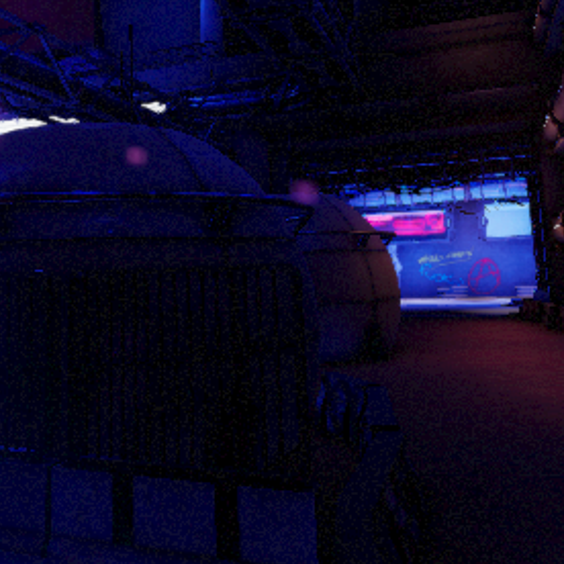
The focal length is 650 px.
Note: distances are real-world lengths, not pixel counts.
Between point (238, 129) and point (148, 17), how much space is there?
1594cm

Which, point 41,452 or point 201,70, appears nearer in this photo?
point 41,452

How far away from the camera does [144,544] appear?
19.9 ft

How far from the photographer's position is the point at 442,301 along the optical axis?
159 feet

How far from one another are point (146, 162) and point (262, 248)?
6.89 ft

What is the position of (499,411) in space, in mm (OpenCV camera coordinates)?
(3924, 2234, 13271)

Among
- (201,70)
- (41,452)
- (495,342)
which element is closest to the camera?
(41,452)

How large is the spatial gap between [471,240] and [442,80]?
22.3 metres

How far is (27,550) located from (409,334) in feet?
72.6

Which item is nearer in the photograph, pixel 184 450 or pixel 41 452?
pixel 41 452

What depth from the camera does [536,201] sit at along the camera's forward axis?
132ft

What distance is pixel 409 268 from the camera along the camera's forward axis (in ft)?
180

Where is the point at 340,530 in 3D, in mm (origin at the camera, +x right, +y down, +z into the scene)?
(415, 1913, 5747)

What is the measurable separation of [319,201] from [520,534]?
1448 cm

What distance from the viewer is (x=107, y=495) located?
615 cm

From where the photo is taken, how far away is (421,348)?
2273 centimetres

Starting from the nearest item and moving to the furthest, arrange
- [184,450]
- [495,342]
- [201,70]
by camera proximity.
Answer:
1. [184,450]
2. [495,342]
3. [201,70]

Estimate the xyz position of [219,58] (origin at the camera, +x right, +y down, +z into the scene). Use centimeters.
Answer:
(-381, -1357, 3747)

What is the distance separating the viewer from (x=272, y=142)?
35.5 metres

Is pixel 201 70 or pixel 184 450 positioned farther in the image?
pixel 201 70

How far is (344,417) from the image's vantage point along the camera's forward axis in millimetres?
11390

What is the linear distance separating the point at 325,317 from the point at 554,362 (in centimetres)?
614

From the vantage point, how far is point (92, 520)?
244 inches
